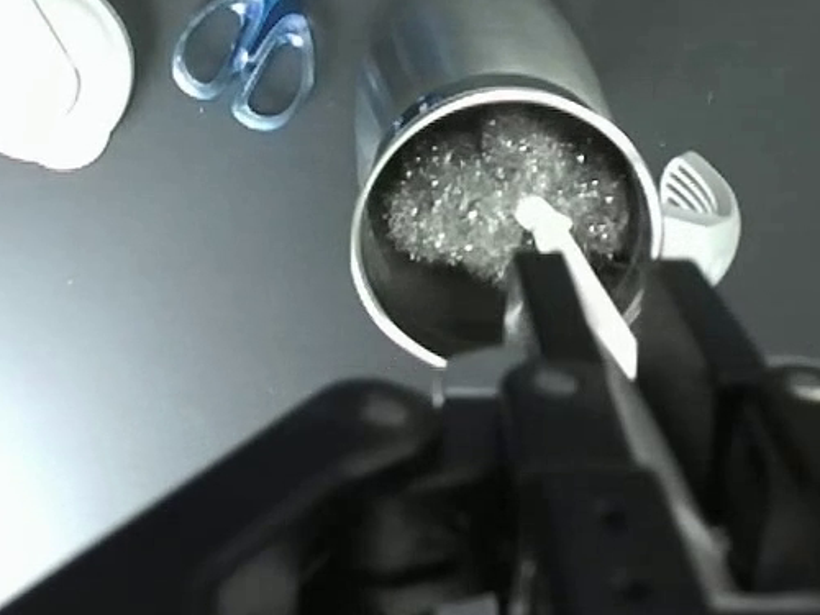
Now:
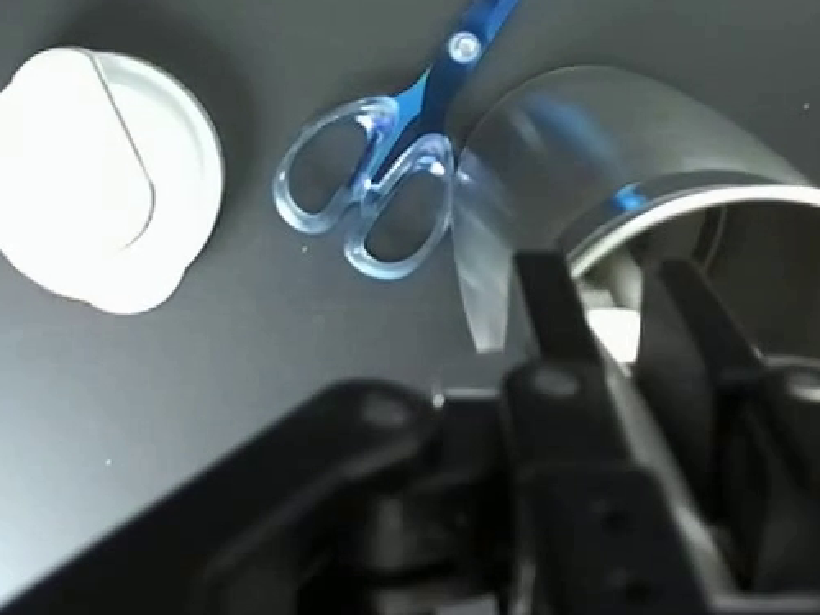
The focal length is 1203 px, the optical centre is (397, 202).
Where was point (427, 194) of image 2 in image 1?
[292, 62]
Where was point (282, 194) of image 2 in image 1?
[180, 71]
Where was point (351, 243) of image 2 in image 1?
[237, 103]
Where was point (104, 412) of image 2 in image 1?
[61, 246]
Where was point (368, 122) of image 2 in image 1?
[240, 8]
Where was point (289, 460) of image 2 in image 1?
on the gripper
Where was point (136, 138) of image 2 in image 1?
[60, 34]
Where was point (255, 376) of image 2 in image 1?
[174, 210]
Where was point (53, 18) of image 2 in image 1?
out of view
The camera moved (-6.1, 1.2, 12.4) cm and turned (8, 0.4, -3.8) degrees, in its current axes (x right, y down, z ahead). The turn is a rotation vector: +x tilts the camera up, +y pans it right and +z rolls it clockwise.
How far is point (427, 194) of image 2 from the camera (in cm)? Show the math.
Match in image 1: (292, 62)
Lens distortion: small
Without the rotation = (292, 62) rotated by (-8, -0.4, 3.8) degrees = (288, 224)
Shift in x = 288 − 427 = -139 px
Pixels from centre = 288 − 397 = -109 px
Depth = (focal length × move right − pixels from centre × move ahead) / shift = (1203 × (-6.1) − (-109) × 12.4) / (-139) = (-7338.3 − (-1351.6)) / (-139) = -5986.7 / (-139) = 43.1 cm
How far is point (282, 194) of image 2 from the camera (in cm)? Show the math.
Match in image 1: (180, 71)
Lens distortion: small
Without the rotation = (180, 71) rotated by (-8, -0.4, 3.8) degrees = (176, 225)
Shift in x = 176 − 282 = -106 px
Pixels from centre = 176 − 397 = -221 px
Depth = (focal length × move right − pixels from centre × move ahead) / shift = (1203 × (-6.1) − (-221) × 12.4) / (-106) = (-7338.3 − (-2740.4)) / (-106) = -4597.9 / (-106) = 43.4 cm
